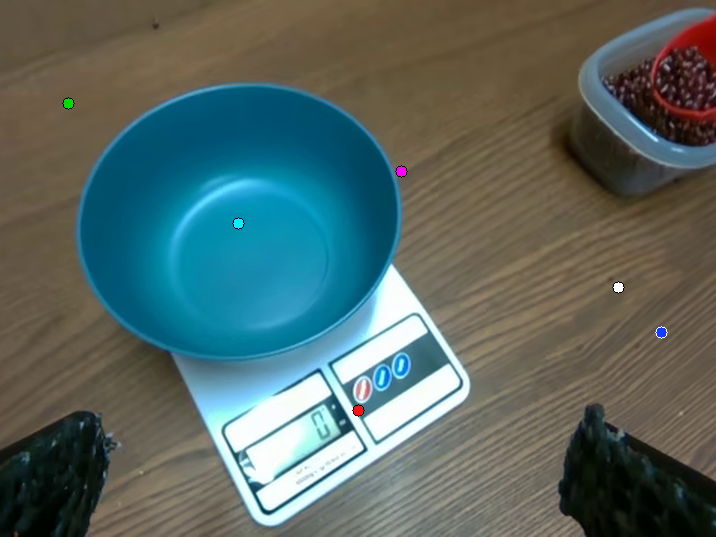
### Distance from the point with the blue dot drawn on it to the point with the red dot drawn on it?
I get 225 mm.

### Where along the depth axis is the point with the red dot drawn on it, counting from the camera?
Its depth is about 292 mm.

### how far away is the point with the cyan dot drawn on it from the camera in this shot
I'd estimate 315 mm.

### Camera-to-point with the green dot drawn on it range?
Its depth is about 405 mm.

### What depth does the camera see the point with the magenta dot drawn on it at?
395 mm from the camera.

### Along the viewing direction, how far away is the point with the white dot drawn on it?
Its depth is about 361 mm.

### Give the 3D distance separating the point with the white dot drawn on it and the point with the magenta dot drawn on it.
Around 185 mm, point to point.

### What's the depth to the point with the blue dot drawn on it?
Its depth is about 347 mm.

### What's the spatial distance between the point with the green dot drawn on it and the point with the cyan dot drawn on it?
~222 mm

